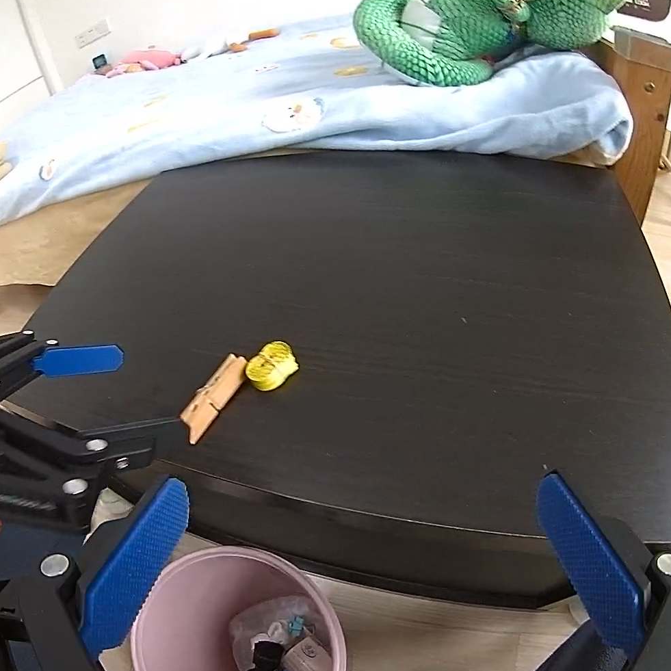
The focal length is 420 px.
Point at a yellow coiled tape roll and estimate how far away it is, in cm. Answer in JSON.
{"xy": [273, 365], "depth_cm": 24.3}
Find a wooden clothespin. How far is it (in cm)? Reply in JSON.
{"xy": [213, 396], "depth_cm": 23.6}
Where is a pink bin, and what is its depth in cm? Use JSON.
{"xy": [237, 648], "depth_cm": 43.5}
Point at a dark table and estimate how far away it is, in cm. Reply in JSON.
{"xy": [395, 285], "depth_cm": 29.0}
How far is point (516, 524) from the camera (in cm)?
17.7
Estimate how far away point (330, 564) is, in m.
0.483
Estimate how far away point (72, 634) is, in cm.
4.5
